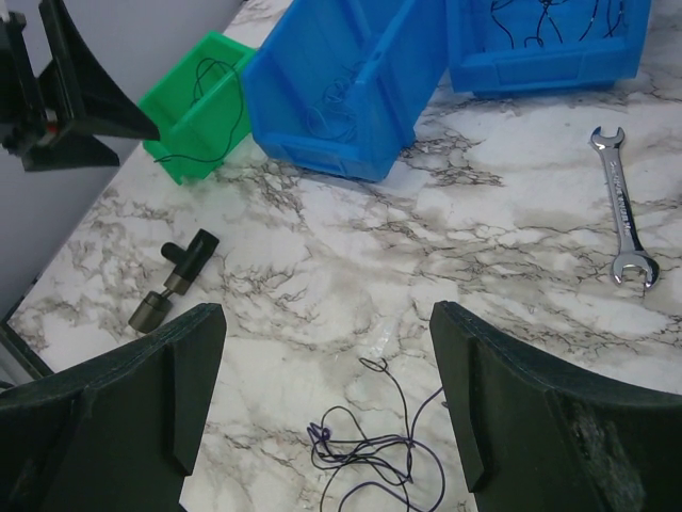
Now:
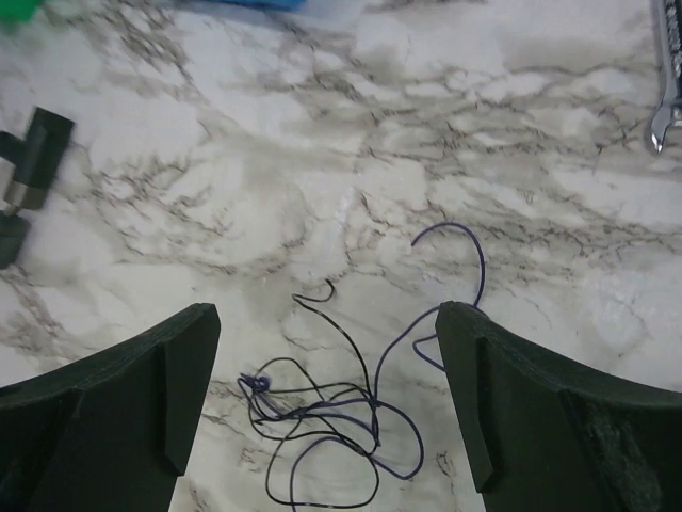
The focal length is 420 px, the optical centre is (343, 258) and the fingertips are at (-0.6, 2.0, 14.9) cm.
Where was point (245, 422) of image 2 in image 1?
[307, 466]
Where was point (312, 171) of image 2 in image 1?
[379, 283]
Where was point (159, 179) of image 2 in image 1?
[271, 281]
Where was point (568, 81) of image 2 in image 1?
[556, 236]
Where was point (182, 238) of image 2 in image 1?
[281, 322]
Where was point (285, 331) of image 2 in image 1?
[347, 394]
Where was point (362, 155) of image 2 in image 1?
[415, 274]
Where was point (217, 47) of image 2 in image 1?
[324, 201]
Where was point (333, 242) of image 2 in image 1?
[389, 332]
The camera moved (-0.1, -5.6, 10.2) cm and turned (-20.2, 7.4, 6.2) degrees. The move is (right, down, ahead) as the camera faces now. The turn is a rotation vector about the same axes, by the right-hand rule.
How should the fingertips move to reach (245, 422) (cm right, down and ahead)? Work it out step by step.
Same point in image 1: (307, 466)
Lens distortion: small
With the camera's turn undone = (307, 466) rotated by (20.2, -7.4, -6.2) degrees = (271, 310)
Shift in y = 310 - 422 = -112 px
Pixels from centre = 310 - 258 = 52 px
Depth = (focal length · move down - pixels from centre · move ahead) / shift = (420 · (-5.6) - 52 · 10.2) / (-112) = (-2352 - 530.4) / (-112) = -2882.4 / (-112) = 25.7 cm
Right of the camera = (x - centre x) · depth / focal length = (245 - 343) · 25.7 / 420 = -6.0 cm
Down from the camera = (y - centre y) · depth / focal length = (422 - 258) · 25.7 / 420 = 10.0 cm
From the fingertips = (right, down, depth) - fingertips = (-6.0, 10.0, 25.7) - (-0.6, 2.0, 14.9) = (-5.4, 8.0, 10.8) cm
Would closing now pinch that exact spot? no
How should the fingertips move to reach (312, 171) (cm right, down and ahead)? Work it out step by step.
Same point in image 1: (379, 283)
Lens distortion: small
With the camera's turn undone = (379, 283) rotated by (20.2, -7.4, -6.2) degrees = (319, 130)
Shift in y = 130 - 171 = -41 px
Pixels from centre = 130 - 258 = -128 px
Depth = (focal length · move down - pixels from centre · move ahead) / shift = (420 · (-5.6) - (-128) · 10.2) / (-41) = (-2352 - (-1305.6)) / (-41) = -1046.4 / (-41) = 25.5 cm
Right of the camera = (x - centre x) · depth / focal length = (312 - 343) · 25.5 / 420 = -1.9 cm
Down from the camera = (y - centre y) · depth / focal length = (171 - 258) · 25.5 / 420 = -5.3 cm
From the fingertips = (right, down, depth) - fingertips = (-1.9, -5.3, 25.5) - (-0.6, 2.0, 14.9) = (-1.3, -7.3, 10.6) cm
Would closing now pinch that exact spot? no
